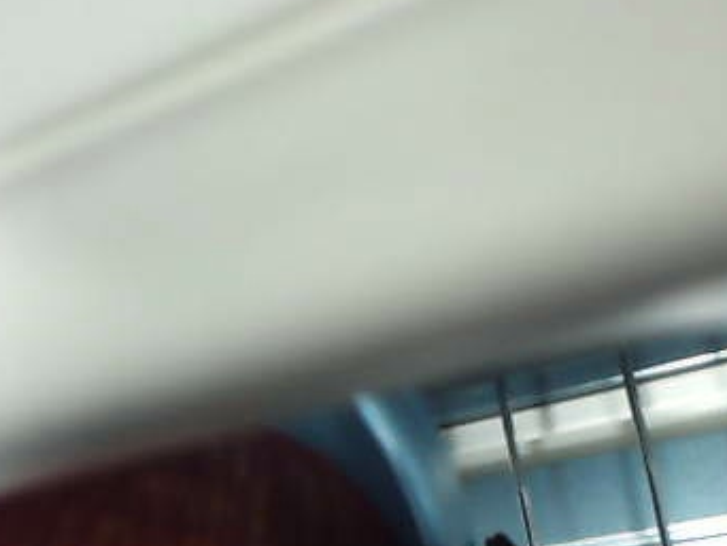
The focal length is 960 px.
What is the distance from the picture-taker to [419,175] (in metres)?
0.060

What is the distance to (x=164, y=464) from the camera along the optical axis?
10.5 cm

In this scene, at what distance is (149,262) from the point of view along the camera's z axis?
71mm

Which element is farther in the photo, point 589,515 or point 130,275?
point 589,515

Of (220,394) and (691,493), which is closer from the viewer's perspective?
(220,394)

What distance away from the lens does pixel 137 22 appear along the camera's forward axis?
77mm

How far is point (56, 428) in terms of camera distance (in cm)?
8.4

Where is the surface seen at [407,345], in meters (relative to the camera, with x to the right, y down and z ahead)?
(0.003, 0.005, 0.070)

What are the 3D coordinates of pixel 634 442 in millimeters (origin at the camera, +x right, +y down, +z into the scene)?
(59, 37, 202)

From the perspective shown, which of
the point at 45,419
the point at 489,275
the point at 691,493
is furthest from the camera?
the point at 691,493

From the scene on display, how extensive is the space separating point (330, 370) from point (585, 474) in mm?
145

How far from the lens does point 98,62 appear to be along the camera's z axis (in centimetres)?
7.8

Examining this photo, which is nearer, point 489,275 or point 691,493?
point 489,275

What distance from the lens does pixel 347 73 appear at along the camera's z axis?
6.1 cm

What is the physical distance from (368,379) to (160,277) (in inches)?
0.70

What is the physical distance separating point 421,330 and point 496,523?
15.6 cm

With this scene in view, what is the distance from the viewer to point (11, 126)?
0.262 feet

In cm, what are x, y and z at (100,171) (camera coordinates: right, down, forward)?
(-1.8, -0.7, 7.0)

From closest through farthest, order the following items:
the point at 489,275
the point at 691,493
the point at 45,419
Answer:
the point at 489,275
the point at 45,419
the point at 691,493

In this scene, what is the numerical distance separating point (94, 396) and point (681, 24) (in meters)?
0.053

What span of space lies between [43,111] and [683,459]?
0.532ft

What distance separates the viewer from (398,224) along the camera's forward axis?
6.3 cm

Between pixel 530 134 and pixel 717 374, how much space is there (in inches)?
6.34
